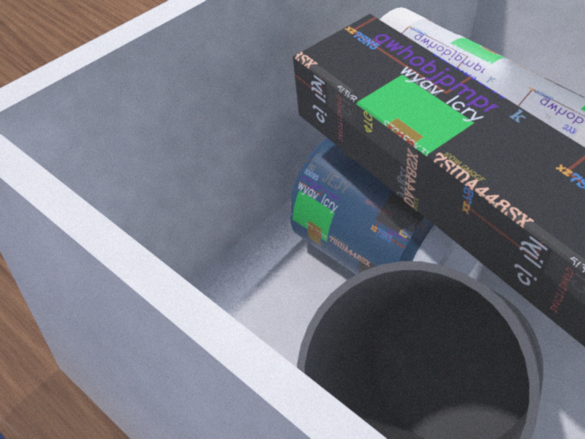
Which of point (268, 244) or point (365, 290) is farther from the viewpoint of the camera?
point (268, 244)

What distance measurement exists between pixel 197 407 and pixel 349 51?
0.17 meters

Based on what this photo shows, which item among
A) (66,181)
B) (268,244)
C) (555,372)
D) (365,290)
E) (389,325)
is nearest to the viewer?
(365,290)

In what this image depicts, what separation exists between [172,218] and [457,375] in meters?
0.16

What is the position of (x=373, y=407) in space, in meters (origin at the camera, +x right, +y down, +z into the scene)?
(0.037, 0.085, 0.306)

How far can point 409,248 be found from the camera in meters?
0.34

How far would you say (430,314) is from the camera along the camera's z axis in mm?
328

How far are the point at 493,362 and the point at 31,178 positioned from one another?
0.718ft

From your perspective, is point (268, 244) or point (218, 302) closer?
point (218, 302)

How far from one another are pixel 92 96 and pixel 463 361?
0.20 metres

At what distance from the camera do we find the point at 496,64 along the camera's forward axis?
33.3 cm

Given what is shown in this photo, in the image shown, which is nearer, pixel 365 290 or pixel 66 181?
pixel 365 290

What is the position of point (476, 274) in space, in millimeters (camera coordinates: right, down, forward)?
(109, 33, 399)

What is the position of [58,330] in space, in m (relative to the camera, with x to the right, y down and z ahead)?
(-0.104, 0.049, 0.298)

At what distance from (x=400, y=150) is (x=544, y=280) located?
76mm

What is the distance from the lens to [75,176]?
281 mm

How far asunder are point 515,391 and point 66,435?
219mm

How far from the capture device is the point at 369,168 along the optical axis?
0.31 m

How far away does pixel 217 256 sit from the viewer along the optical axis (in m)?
0.40

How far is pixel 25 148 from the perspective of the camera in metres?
0.25

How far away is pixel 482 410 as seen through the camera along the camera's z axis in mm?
313

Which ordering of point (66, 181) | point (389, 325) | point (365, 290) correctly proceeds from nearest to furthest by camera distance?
1. point (365, 290)
2. point (66, 181)
3. point (389, 325)

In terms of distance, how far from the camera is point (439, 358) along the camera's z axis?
12.74 inches
